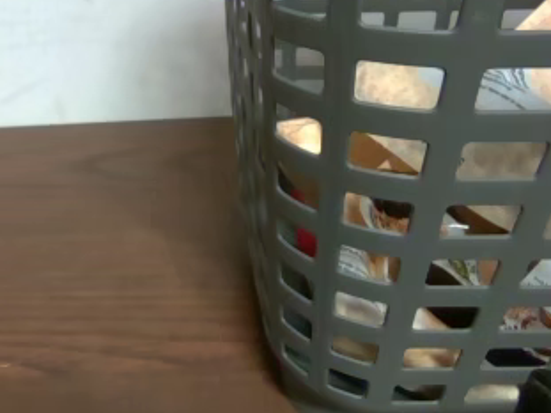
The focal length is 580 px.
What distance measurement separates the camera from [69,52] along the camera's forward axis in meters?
0.55

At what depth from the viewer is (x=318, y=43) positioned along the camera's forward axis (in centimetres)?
17.1

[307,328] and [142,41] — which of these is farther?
[142,41]

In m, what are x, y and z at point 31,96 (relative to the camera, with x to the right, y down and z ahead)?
(-0.252, -0.114, 0.561)

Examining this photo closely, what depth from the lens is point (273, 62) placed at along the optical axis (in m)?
0.19

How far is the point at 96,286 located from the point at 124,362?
7.2 centimetres

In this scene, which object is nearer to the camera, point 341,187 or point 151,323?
point 341,187

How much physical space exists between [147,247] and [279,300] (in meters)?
0.18

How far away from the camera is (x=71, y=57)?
1.806 ft

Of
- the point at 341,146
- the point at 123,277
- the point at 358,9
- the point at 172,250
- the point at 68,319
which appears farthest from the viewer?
the point at 172,250

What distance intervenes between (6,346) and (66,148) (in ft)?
0.88

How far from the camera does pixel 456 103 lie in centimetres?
17.1

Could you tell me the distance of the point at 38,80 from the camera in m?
0.55

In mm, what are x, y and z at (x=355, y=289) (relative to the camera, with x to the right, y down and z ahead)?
(28, 31, 221)

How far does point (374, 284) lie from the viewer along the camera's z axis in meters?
0.22

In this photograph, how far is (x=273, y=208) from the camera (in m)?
0.23

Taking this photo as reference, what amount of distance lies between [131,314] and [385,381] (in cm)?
16.6

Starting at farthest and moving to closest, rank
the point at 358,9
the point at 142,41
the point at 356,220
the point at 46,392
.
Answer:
the point at 142,41
the point at 46,392
the point at 356,220
the point at 358,9

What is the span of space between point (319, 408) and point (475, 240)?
12.9cm

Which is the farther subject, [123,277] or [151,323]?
[123,277]

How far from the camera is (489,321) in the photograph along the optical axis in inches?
9.21

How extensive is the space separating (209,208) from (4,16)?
278 mm

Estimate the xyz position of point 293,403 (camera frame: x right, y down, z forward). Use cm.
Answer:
(0.8, 10.2, 30.4)
